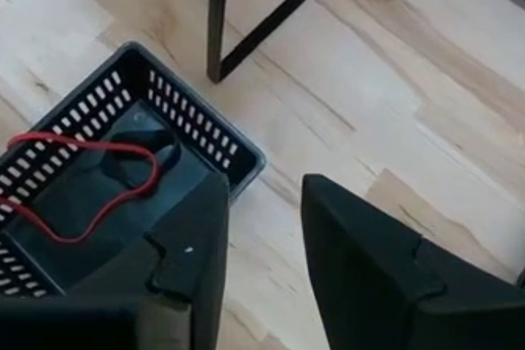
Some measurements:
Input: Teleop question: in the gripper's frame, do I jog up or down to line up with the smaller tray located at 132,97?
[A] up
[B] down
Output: [B] down
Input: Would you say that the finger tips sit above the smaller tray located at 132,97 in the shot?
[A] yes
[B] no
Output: [B] no
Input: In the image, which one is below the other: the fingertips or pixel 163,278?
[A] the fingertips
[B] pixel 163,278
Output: [B] pixel 163,278
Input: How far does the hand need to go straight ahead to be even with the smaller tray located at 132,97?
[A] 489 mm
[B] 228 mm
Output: [B] 228 mm
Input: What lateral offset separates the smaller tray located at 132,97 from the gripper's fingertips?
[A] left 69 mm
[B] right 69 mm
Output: [A] left 69 mm
